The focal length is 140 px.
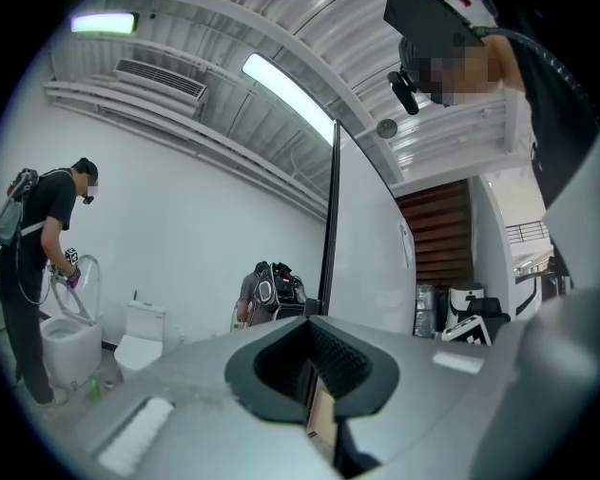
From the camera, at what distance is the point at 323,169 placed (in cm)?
197.3

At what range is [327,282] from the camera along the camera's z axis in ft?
0.813

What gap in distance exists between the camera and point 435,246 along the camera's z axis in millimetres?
1988

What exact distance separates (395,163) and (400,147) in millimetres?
230

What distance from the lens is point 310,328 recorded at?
0.306 feet

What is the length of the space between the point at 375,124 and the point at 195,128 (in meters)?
1.847

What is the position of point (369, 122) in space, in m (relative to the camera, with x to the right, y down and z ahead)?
(0.651, -1.116, 1.048)

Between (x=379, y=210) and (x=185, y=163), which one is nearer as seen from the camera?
(x=379, y=210)

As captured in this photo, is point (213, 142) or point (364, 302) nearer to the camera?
point (364, 302)

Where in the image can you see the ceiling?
[280,25]

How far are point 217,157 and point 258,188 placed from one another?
0.753 meters

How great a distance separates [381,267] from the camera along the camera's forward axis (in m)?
0.437

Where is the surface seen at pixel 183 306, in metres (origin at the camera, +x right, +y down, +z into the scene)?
(-1.283, 0.727, 1.231)

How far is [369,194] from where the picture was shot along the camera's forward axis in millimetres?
452

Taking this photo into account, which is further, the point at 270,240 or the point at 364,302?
the point at 270,240

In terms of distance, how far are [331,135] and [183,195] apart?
1781 millimetres

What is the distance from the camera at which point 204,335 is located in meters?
1.293

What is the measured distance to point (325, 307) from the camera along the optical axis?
235 mm
